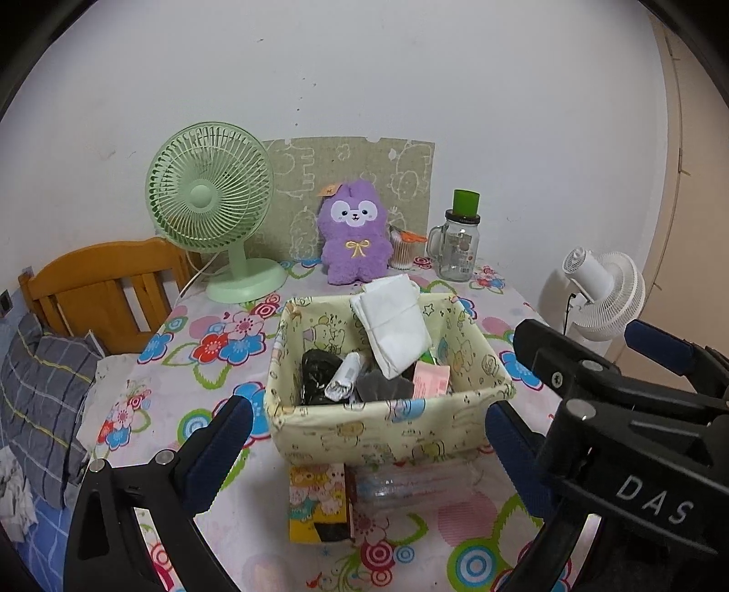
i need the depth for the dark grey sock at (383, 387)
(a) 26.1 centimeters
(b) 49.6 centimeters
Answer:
(a)
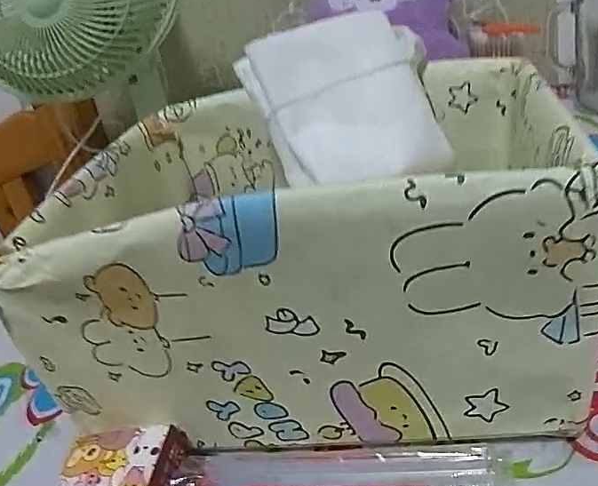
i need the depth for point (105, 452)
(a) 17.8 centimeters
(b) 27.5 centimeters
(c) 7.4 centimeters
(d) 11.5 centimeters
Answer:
(a)
